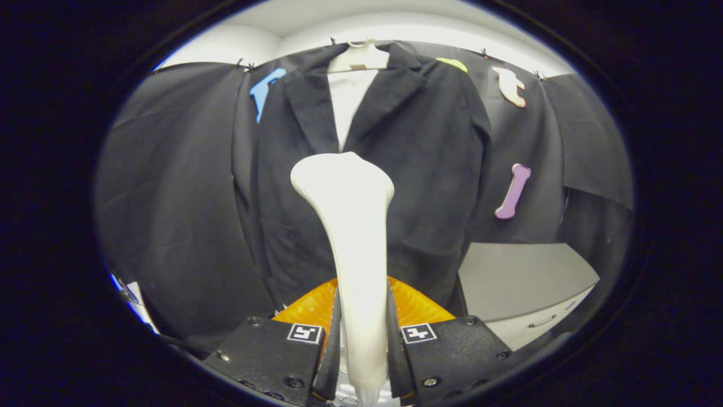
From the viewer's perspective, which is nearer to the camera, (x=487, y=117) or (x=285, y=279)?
(x=487, y=117)

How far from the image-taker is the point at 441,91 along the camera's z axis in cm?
20.5

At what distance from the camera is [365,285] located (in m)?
0.101

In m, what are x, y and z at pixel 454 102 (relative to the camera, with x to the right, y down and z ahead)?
(0.134, -0.182, 0.207)

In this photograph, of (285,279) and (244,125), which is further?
(244,125)

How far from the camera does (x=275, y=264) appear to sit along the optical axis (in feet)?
0.986

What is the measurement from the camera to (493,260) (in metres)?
0.336

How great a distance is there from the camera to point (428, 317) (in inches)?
2.85

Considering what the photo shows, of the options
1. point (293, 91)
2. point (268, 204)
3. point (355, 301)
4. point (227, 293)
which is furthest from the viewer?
point (227, 293)

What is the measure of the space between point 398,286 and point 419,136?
211 millimetres

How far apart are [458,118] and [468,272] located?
0.332 meters

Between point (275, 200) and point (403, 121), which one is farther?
point (275, 200)

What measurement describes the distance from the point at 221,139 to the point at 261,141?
640 millimetres

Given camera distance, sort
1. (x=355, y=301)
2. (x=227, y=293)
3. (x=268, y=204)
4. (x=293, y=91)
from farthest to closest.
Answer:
(x=227, y=293)
(x=268, y=204)
(x=293, y=91)
(x=355, y=301)

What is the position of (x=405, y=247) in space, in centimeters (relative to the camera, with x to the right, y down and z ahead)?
(5.6, 6.8, 25.2)

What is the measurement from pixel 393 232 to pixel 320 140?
0.179 meters

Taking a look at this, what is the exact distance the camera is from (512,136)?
51.5cm

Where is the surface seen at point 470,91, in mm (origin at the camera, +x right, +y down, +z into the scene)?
(177, -223, 207)

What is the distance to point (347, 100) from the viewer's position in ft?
0.733

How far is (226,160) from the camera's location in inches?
25.12

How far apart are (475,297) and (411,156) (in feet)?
0.970

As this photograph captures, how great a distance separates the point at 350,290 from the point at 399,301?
0.101 ft

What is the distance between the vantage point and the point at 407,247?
0.252m
